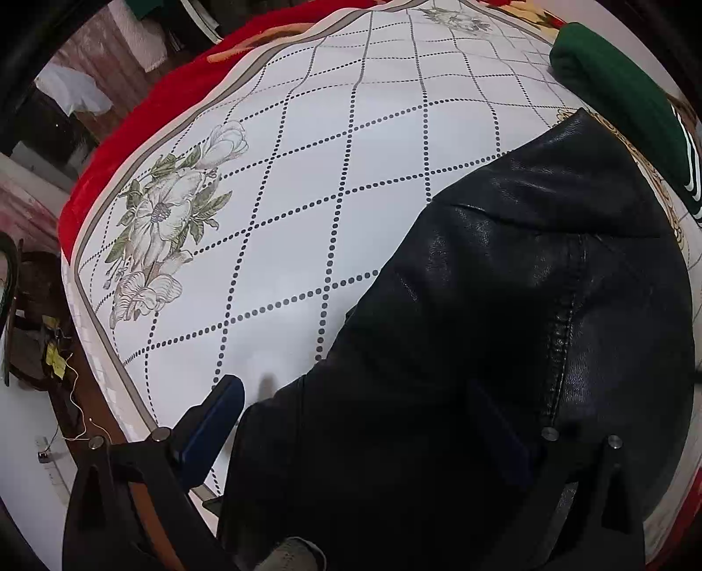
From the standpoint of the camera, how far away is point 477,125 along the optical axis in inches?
5.83

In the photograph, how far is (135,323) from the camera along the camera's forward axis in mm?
144

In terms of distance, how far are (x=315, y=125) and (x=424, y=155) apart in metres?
0.079

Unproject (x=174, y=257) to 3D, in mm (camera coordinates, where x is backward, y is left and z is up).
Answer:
(-151, 119, 26)

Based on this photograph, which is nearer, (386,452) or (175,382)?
(386,452)

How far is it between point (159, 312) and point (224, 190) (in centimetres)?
9.0

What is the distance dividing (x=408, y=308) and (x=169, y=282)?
14.8 cm

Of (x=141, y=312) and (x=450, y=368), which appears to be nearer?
(x=450, y=368)

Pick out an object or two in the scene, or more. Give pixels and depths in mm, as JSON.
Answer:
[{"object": "black leather jacket", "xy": [505, 308], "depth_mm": 109}]

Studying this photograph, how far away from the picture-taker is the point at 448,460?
3.53 inches

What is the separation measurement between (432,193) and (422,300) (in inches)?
2.60

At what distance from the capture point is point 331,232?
139 millimetres

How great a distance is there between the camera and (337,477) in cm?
9.1

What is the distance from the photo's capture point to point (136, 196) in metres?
0.175

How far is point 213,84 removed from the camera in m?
0.204

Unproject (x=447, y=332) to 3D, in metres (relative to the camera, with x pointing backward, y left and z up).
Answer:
(-0.109, -0.040, -0.015)

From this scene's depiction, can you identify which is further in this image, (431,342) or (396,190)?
(396,190)

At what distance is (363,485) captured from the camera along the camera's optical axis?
88mm
